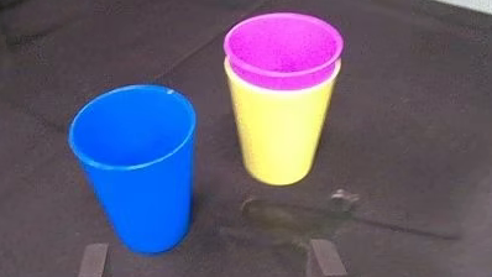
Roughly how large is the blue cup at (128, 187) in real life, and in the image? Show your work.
Real size ≈ 9.0 cm
Edges: (125, 244), (135, 86)
Size in pixels = √((135 − 125)² + (244 − 86)²) = 158 px
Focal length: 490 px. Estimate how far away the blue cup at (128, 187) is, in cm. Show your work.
Distance = focal length × real size / size in pixels = 490 × 9.0 / 158 = 27.9 cm
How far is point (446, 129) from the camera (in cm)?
33.6
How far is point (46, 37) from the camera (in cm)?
49.4
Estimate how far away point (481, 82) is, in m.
0.37
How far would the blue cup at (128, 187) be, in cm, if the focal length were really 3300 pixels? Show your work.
Distance = focal length × real size / size in pixels = 3300 × 9.0 / 158 = 188.0 cm
